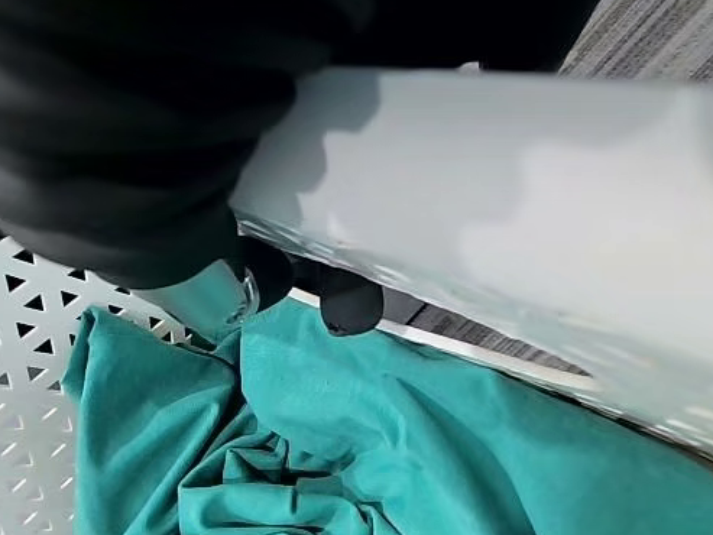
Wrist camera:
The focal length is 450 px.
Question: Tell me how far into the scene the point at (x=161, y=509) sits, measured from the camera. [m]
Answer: The point at (x=161, y=509) sits about 0.160 metres away.

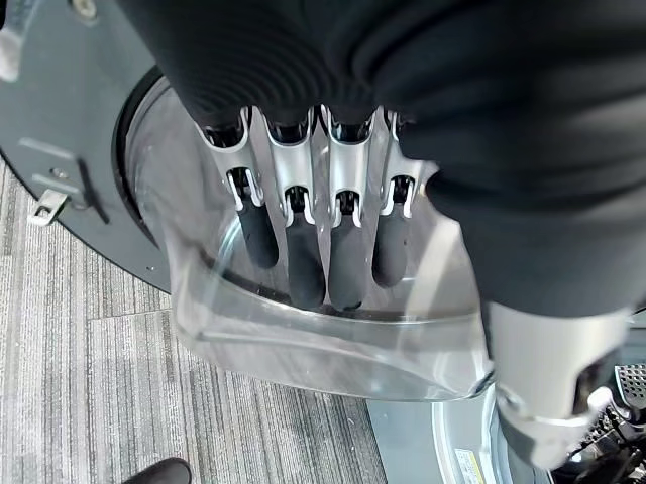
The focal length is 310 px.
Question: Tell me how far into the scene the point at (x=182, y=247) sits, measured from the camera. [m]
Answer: The point at (x=182, y=247) sits about 0.202 metres away.

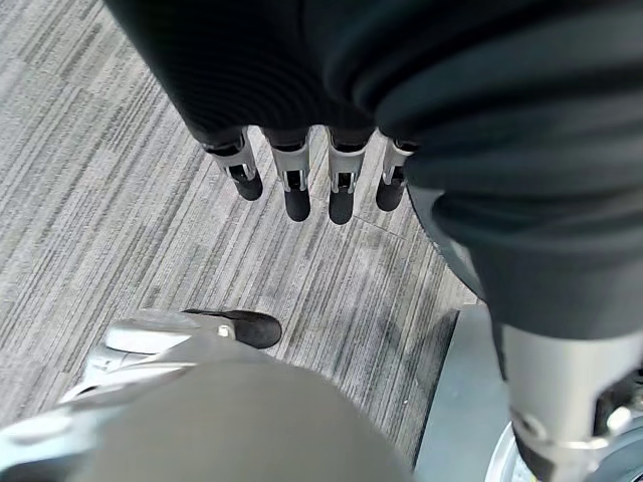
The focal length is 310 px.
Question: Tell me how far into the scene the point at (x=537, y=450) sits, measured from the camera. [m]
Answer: The point at (x=537, y=450) sits about 0.079 metres away.

